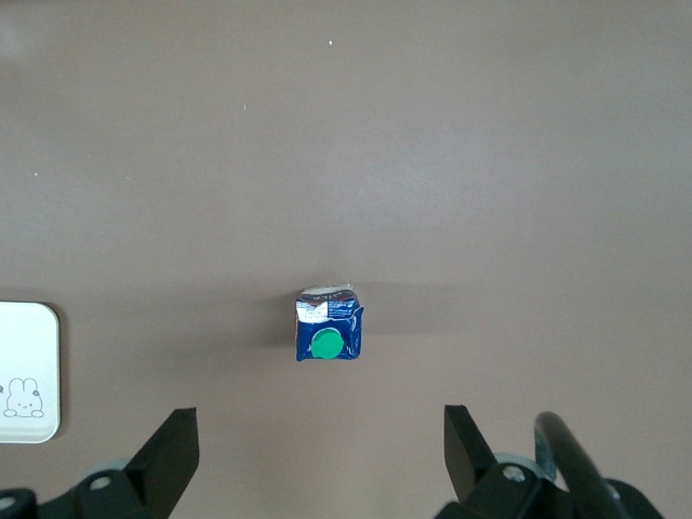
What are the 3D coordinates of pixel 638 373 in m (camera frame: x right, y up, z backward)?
(0.461, -0.179, -0.658)

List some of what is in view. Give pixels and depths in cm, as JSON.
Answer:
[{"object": "milk", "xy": [328, 336], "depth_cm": 43.8}]

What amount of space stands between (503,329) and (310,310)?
0.352 metres

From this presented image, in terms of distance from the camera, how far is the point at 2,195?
616mm

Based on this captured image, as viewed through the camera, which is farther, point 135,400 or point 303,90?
point 135,400

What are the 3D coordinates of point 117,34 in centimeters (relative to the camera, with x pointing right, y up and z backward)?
(-33.2, 32.7, -59.6)

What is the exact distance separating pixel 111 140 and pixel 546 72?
2.120ft

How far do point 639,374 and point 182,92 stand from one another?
0.825 metres

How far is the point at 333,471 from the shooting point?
0.668m

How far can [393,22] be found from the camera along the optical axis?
1.964 ft

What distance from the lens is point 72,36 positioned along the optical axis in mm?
595

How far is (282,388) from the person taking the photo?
2.143 ft

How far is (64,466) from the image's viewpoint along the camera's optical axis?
66.1 centimetres

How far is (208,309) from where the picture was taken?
0.639 m

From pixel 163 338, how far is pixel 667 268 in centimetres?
78.7

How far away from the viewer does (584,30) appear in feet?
1.980
